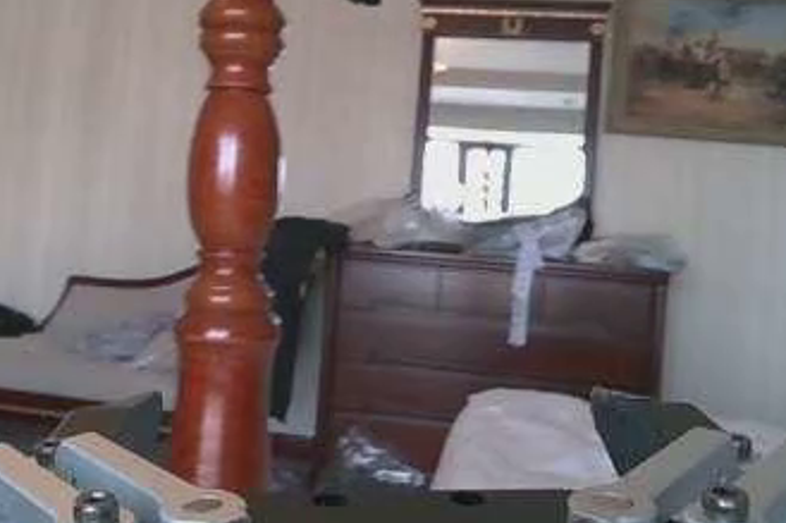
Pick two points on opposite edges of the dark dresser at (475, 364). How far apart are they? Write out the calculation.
Physical size ~ 111.1 cm
Endpoints: (332, 353), (659, 379)
Size in pixels = sqrt((659 - 332)**2 + (379 - 353)**2) = 328 px
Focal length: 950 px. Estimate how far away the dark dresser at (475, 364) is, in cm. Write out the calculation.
Distance from the camera = focal length * physical size / size in pixels = 950 * 111.1 / 328 = 321.8 cm
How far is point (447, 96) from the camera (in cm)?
375.9
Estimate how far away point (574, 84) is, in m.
3.68
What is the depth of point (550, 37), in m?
3.71
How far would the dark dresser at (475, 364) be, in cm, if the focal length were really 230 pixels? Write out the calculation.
Distance from the camera = focal length * physical size / size in pixels = 230 * 111.1 / 328 = 77.9 cm
